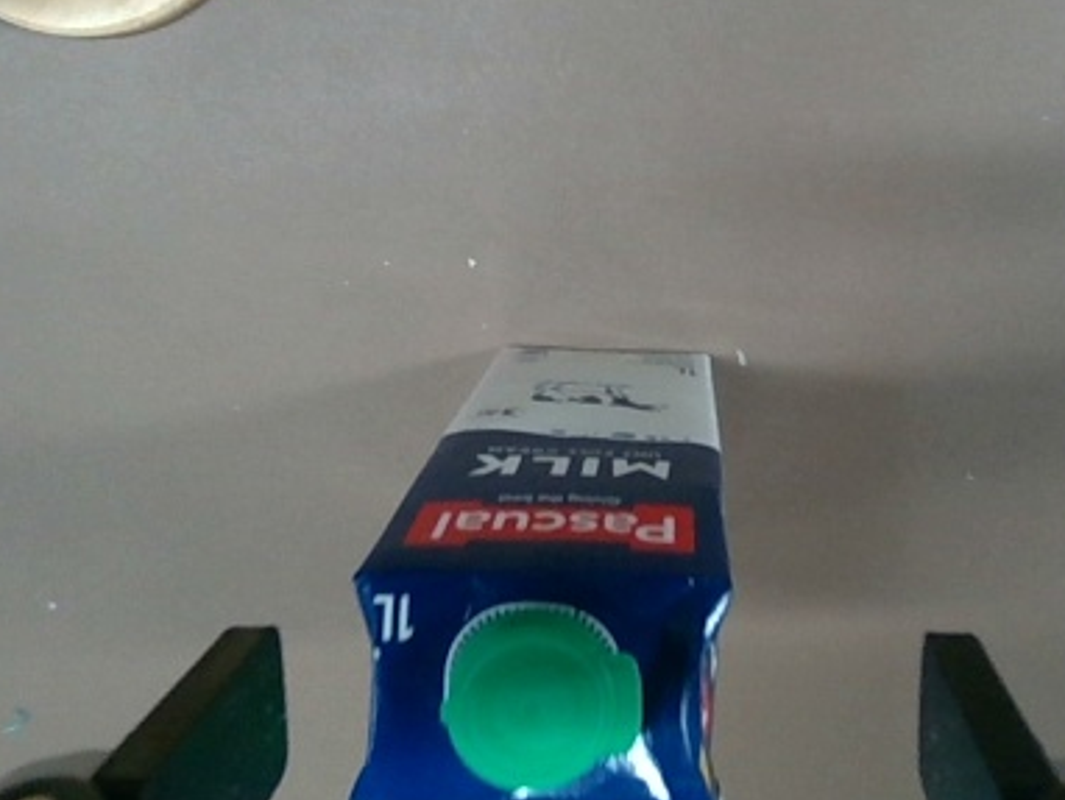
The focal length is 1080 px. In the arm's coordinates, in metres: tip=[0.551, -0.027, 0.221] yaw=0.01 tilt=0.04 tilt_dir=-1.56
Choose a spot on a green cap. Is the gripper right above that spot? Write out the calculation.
Green cap: at (539, 687)
Going straight down, the gripper lands at: (614, 593)
Gap right in the picture ~ -0.013 m
Gap up in the picture ~ -0.013 m
Picture right, in the arm's axes = (cos(yaw), sin(yaw)) = (cos(0.01), sin(0.01)) = (1.000, 0.010)
Picture up, in the arm's axes = (-sin(yaw), cos(yaw)) = (-0.010, 1.000)
Move = gap right * picture right + gap up * picture up = -0.013 * (1.000, 0.010) + (-0.013) * (-0.010, 1.000) = (-0.013, -0.013) m
New position = tip + move = (0.551, -0.027) + (-0.013, -0.013) = (0.538, -0.040) m
Length of the move = sqrt((-0.013)**2 + (-0.013)**2) = 0.018 m
Lined up (within 0.02 m)? 0.018 < 0.02, so yes
